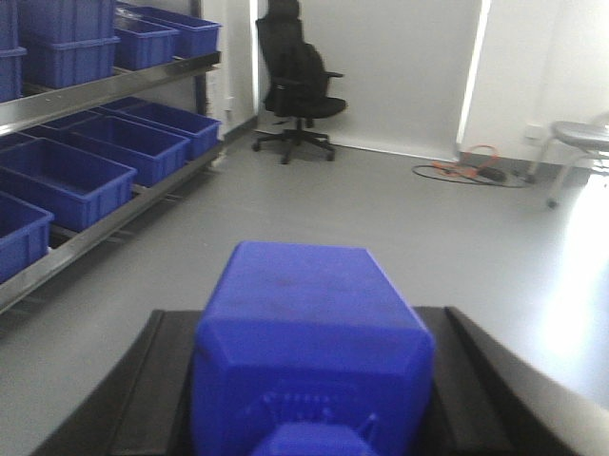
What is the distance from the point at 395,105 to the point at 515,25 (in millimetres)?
925

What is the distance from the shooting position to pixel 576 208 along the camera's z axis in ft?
9.438

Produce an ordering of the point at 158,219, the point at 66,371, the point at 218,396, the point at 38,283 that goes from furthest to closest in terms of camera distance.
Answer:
the point at 158,219
the point at 38,283
the point at 66,371
the point at 218,396

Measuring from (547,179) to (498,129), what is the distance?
19.05 inches

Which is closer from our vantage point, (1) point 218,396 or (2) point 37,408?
(1) point 218,396

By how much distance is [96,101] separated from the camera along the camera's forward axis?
1.756m

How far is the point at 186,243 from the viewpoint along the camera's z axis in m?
2.221

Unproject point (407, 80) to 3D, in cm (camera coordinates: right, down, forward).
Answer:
(75.7, -96.5, 343.4)

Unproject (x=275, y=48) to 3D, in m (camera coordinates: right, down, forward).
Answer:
(-0.198, -1.142, 3.283)

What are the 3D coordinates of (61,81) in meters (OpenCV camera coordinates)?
(-0.807, -0.437, 1.574)

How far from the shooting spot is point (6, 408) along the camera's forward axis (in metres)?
1.322

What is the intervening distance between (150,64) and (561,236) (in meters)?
2.237

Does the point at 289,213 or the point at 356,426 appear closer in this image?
the point at 356,426

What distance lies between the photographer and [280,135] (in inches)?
143.23

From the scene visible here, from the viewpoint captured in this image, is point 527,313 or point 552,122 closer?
point 527,313

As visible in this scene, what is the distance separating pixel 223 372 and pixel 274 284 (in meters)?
0.026

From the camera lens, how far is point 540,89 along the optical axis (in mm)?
3181

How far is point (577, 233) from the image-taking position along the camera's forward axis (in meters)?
2.562

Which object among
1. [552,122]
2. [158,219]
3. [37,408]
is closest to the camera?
[37,408]

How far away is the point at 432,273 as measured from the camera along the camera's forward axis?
211.5 cm

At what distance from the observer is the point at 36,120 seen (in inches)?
58.60

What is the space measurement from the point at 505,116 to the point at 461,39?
0.615 meters

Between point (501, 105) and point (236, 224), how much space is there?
208.9 cm
